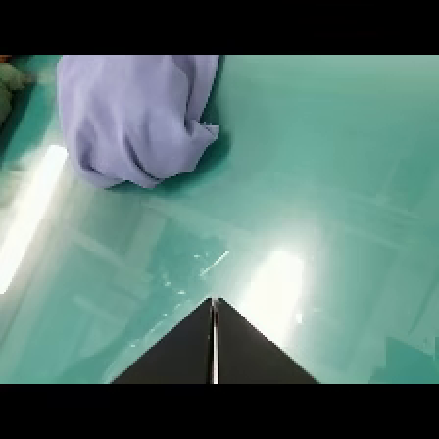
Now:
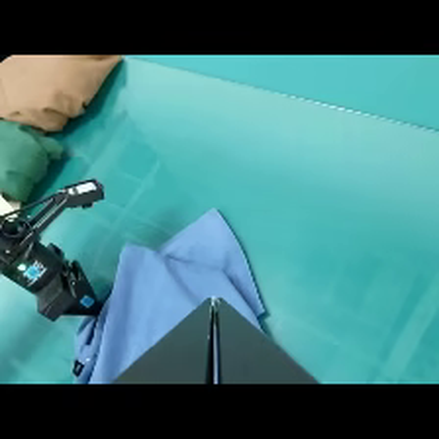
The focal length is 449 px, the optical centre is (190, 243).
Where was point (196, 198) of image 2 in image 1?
hidden
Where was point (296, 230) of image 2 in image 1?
[306, 138]
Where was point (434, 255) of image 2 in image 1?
out of view
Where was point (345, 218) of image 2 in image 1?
[371, 112]
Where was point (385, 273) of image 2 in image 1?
[429, 181]
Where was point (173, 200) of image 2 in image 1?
hidden
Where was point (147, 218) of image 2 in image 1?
hidden
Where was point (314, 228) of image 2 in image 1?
[329, 132]
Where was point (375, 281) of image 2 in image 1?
[415, 193]
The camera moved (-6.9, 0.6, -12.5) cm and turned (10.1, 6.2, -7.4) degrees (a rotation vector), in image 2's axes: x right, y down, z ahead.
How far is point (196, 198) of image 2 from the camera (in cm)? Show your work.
Match in image 1: hidden, so can't triangulate
Estimated depth ≈ 69.2 cm
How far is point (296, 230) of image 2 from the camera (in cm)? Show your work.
Match in image 1: (306, 138)
Lens distortion: small
Corrected for the turn = (306, 138) rotated by (-10.1, -6.2, 7.4) degrees = (260, 232)
Disparity in x = 260 - 296 = -36 px
Pixels from centre = 260 - 190 = 70 px
Depth = (focal length × move right - pixels from centre × move ahead) / disparity = (449 × (-6.9) - 70 × (-12.5)) / (-36) = (-3098.1 - (-875)) / (-36) = -2223.1 / (-36) = 61.8 cm
